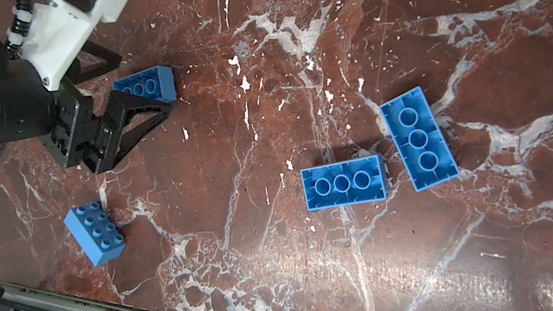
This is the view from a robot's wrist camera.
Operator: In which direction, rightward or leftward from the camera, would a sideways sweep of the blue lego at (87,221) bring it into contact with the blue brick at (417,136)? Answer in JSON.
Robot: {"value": "rightward"}
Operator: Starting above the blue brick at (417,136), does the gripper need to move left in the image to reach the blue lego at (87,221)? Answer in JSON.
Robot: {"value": "yes"}
